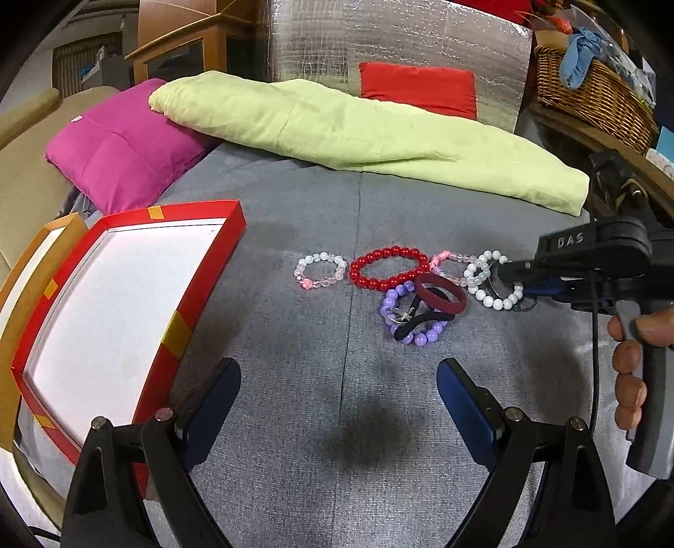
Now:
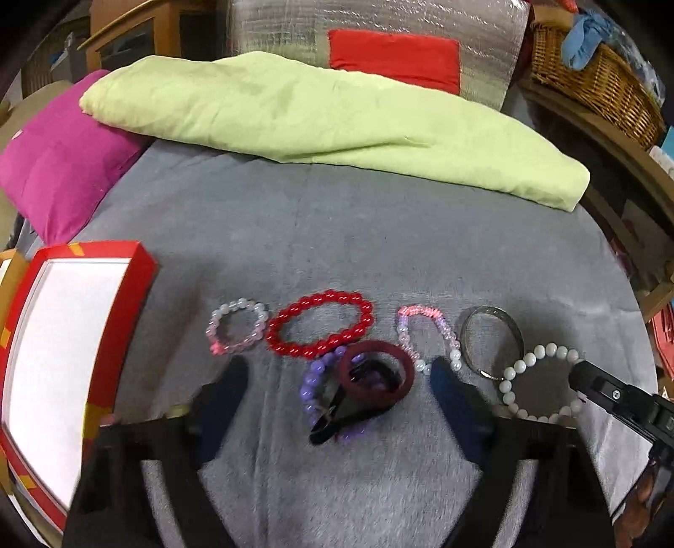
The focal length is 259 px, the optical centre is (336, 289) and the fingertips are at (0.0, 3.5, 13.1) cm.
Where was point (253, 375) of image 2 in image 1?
[338, 303]
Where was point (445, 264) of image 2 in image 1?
[474, 238]
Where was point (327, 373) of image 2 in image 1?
[399, 298]
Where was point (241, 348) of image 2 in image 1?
[327, 284]
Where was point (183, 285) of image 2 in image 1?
[267, 243]
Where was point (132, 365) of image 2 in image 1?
[221, 297]
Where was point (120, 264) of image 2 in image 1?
[209, 225]
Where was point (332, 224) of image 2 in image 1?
[386, 209]
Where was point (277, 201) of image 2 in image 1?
[338, 194]
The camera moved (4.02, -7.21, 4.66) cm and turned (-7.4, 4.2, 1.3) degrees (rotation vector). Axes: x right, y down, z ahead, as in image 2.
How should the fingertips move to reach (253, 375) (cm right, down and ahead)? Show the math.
Same point in image 1: (338, 303)
Lens distortion: too large to triangulate
Estimated depth ≈ 15.5 cm
Right of the camera ≈ -5.4 cm
Down from the camera ≈ 5.6 cm
From the fingertips = (right, down, depth) - fingertips = (-5.4, 5.6, 15.5) - (0.0, 3.5, 13.1) = (-5.4, 2.1, 2.4) cm
Between the fingers? no
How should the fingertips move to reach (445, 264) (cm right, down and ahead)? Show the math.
Same point in image 1: (474, 238)
Lens distortion: too large to triangulate
Estimated depth ≈ 21.7 cm
Right of the camera ≈ 9.7 cm
Down from the camera ≈ -2.2 cm
From the fingertips = (right, down, depth) - fingertips = (9.7, -2.2, 21.7) - (0.0, 3.5, 13.1) = (9.7, -5.7, 8.6) cm
Between the fingers? no
